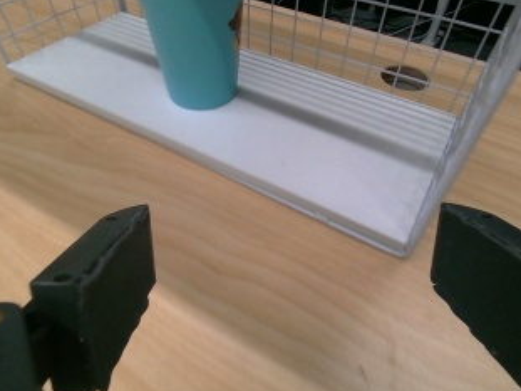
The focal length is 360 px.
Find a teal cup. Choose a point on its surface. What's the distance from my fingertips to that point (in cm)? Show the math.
Where the fingertips would meet: pixel (289, 224), depth ≈ 11.2 cm
Teal cup: pixel (193, 49), depth ≈ 27.8 cm
Forward = object depth − fingertip depth = 27.8 − 11.2 = 16.6 cm
Right of the fingertips ≈ -6.0 cm
Down from the fingertips ≈ -12.2 cm
Total distance = √(forward² + right² + down²) = √(16.6² + (-6.0)² + (-12.2)²) = 21.5 cm
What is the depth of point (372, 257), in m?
0.229
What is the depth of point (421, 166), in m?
0.280
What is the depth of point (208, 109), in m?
0.320
